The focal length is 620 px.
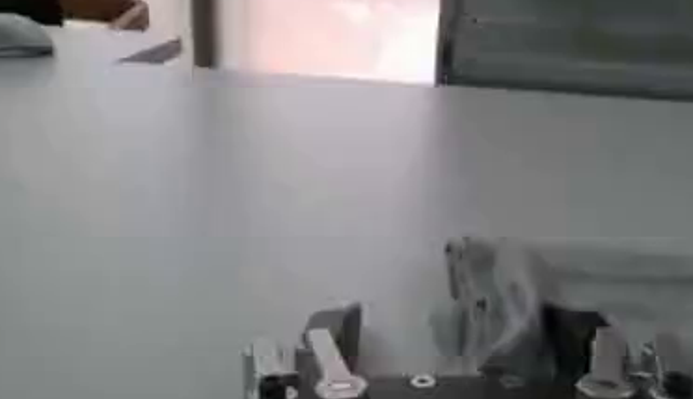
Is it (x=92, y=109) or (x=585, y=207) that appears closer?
(x=585, y=207)

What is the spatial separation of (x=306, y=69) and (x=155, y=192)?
148.8 centimetres

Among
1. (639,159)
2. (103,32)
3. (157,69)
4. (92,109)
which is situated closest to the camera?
(639,159)

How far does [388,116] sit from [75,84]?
0.288 metres

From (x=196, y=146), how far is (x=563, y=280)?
0.913 feet

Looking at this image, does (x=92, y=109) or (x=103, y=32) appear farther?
(x=103, y=32)

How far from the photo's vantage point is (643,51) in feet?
4.018

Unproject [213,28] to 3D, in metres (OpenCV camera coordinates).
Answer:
(-0.381, -0.497, 1.819)

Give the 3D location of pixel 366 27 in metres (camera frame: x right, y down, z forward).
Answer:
(0.058, -0.484, 1.711)

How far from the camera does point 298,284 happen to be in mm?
271

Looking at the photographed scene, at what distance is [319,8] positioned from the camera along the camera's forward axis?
1726 mm

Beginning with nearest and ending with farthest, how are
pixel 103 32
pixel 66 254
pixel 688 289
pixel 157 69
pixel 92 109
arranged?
pixel 688 289, pixel 66 254, pixel 92 109, pixel 157 69, pixel 103 32

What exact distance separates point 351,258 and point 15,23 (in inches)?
22.97

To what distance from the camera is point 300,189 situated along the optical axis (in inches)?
14.59

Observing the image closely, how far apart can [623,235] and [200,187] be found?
23.9cm

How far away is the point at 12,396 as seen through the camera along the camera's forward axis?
8.24 inches

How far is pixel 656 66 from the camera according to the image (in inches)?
43.52

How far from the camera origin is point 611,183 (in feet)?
1.268

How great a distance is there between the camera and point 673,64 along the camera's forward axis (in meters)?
1.126

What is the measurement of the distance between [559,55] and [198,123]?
892 mm

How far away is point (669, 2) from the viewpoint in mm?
1366

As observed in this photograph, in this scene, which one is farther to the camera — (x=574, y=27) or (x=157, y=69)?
(x=574, y=27)

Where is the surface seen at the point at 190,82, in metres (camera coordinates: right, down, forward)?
(-0.145, -0.111, 0.598)
